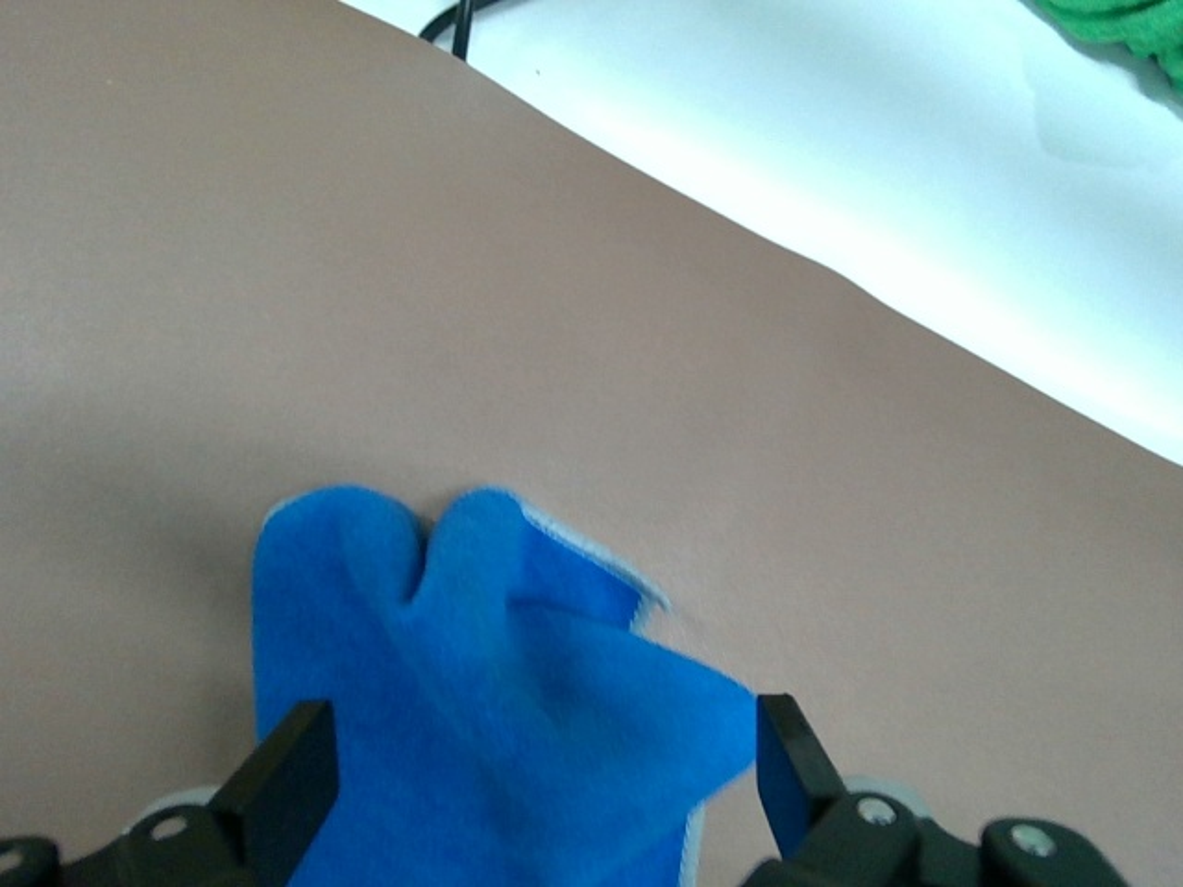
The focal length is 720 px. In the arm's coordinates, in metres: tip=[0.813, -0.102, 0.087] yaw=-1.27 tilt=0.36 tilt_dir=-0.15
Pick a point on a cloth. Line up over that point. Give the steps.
Cloth: pixel (490, 723)
Going straight down, the gripper lands at: (538, 691)
Gap right in the image ≈ -0.012 m
Gap up in the image ≈ -0.006 m
Image right, in the arm's axes = (cos(yaw), sin(yaw)) = (cos(-1.27), sin(-1.27)) = (0.296, -0.955)
Image up, in the arm's axes = (-sin(yaw), cos(yaw)) = (0.955, 0.296)
Move = gap right * image right + gap up * image up = -0.012 * (0.296, -0.955) + (-0.006) * (0.955, 0.296) = (-0.009, 0.010) m
Goal = tip + move = (0.813, -0.102) + (-0.009, 0.010) = (0.804, -0.092) m
Length of the move = sqrt((-0.009)^2 + 0.010^2) = 0.013 m
Lined up to begin with (within 0.02 m)? 0.013 < 0.02, so yes
